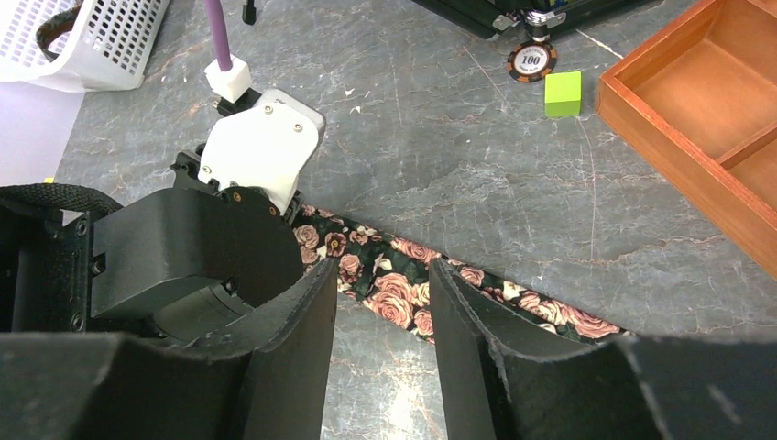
required jaw opening for the chip: 39 millimetres
depth reading for the small green cube: 297 millimetres
